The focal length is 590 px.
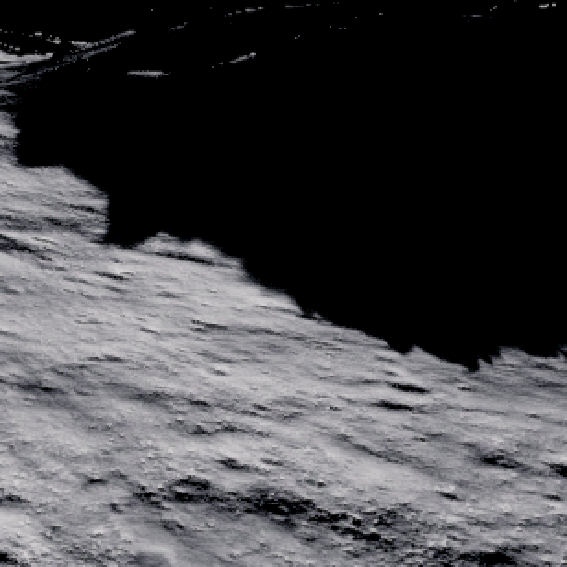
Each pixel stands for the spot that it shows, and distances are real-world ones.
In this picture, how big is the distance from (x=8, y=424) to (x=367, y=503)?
599 cm

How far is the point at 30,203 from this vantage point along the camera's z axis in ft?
77.8

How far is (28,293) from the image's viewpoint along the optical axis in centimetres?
1454

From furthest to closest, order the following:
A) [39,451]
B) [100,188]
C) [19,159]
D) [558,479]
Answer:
[19,159]
[100,188]
[558,479]
[39,451]

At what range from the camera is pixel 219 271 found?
19177 mm

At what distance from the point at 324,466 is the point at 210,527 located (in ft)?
8.65

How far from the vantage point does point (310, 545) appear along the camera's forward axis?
7.96 meters

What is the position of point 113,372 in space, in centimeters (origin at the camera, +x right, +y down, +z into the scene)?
(-347, 182, 1142)

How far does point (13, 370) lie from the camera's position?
1067cm

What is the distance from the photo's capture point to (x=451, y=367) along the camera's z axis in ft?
47.9

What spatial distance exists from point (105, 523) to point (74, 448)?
71.9 inches

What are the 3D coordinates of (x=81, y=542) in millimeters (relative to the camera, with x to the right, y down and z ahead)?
(-2640, 3407, 7044)

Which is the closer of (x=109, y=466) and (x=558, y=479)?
(x=109, y=466)

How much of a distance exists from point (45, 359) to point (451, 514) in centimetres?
797

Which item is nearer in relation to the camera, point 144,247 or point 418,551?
point 418,551

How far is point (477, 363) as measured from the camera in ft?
49.1

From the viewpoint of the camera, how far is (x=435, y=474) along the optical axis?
10.3m

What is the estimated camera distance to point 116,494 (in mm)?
8061

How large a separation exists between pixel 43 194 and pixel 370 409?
19.6 metres

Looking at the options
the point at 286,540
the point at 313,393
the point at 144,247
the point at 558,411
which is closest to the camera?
the point at 286,540

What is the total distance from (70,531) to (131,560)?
0.96m

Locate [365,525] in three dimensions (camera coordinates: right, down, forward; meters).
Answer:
(1.17, 3.59, 8.62)
